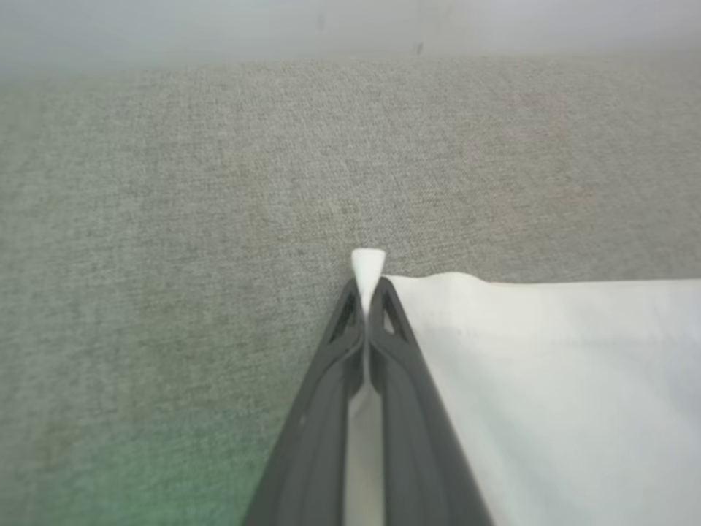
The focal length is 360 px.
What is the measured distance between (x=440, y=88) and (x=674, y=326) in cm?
13.4

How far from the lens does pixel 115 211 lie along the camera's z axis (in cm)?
10.6

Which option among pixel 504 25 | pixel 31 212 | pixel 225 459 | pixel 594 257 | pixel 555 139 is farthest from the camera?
pixel 504 25

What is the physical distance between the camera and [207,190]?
0.114 meters

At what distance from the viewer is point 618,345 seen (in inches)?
4.12

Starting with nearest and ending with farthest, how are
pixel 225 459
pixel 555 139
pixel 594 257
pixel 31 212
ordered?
pixel 225 459 < pixel 31 212 < pixel 594 257 < pixel 555 139

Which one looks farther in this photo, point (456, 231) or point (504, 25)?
point (504, 25)

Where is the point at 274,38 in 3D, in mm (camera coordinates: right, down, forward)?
(-58, -172, 274)

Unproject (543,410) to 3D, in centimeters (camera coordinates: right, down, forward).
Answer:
(5.3, 4.1, 9.2)

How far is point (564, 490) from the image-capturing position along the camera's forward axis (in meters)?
0.083

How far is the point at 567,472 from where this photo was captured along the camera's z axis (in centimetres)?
8.5

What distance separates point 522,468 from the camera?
0.085 m

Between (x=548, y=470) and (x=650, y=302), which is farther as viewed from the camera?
(x=650, y=302)

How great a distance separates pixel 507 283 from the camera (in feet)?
0.365

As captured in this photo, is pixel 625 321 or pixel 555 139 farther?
pixel 555 139

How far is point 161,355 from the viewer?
0.087 metres

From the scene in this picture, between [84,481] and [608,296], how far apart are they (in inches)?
6.05

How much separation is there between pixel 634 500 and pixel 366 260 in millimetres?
96

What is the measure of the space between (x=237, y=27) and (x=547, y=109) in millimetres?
222

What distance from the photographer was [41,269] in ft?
0.307

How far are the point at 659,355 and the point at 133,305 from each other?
156mm

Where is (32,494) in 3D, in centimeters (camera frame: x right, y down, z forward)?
(-6.7, 4.9, 7.0)

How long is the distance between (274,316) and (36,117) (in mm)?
116
